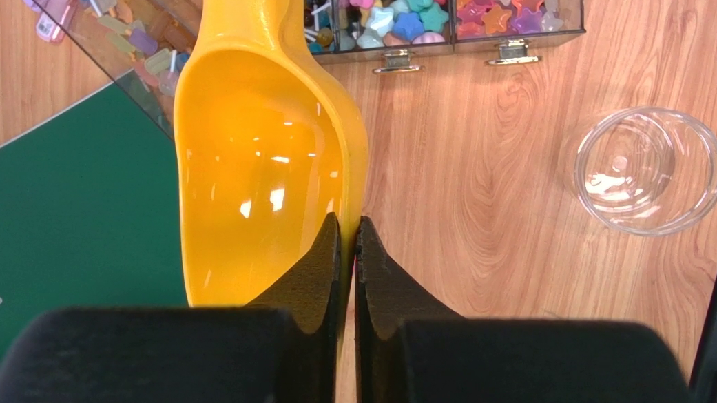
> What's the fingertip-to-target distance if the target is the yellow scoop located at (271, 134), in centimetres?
It's 4.0 centimetres.
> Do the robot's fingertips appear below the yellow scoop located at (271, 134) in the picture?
Yes.
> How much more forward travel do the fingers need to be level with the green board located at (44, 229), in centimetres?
14.6 centimetres.
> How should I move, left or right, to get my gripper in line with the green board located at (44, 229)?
My answer: left.
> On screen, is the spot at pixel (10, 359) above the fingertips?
No.
